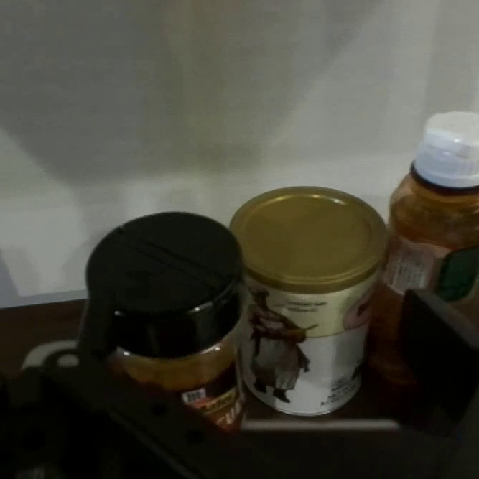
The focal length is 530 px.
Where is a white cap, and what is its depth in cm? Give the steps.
Pixel: (460, 151)
Opposite edges: (450, 188), (469, 112)
Apparent size = √((469 − 450)² + (188 − 112)²) = 78 px
Real size ≈ 3.1 cm
Depth = focal length × real size / apparent size = 530 × 3.1 / 78 = 21.1 cm
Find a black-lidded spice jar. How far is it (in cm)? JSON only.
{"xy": [164, 287], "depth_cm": 17.3}
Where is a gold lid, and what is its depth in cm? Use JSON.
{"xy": [307, 287], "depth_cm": 21.8}
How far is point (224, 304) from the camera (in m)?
0.170
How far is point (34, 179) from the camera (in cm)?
43.9
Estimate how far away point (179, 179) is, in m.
0.442
